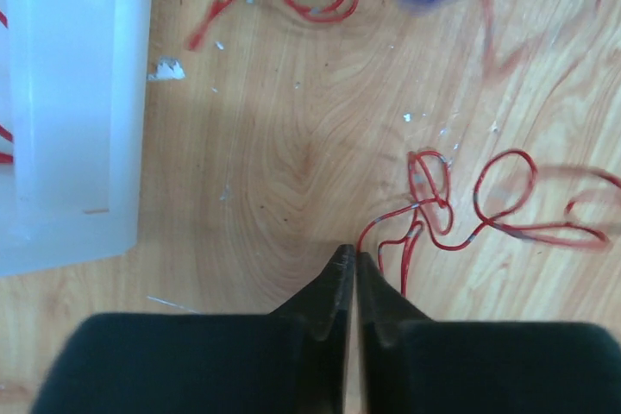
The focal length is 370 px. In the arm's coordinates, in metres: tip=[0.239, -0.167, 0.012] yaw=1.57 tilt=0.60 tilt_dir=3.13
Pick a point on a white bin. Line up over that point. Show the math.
White bin: at (65, 56)
Going straight down, the gripper lands at: (354, 253)
Error right in the image ≈ -0.070 m
Error up in the image ≈ 0.069 m
Image right, in the arm's axes = (cos(yaw), sin(yaw)) = (cos(1.57), sin(1.57)) = (0.001, 1.000)
Image up, in the arm's axes = (-sin(yaw), cos(yaw)) = (-1.000, 0.001)
Move = error right × image right + error up × image up = -0.070 × (0.001, 1.000) + 0.069 × (-1.000, 0.001) = (-0.069, -0.070) m
Target = tip + move = (0.239, -0.167) + (-0.069, -0.070) = (0.170, -0.237) m
Distance to move = √((-0.069)² + (-0.070)²) = 0.098 m
Lined up before moving (within 0.02 m)? 0.098 ≥ 0.02, so no
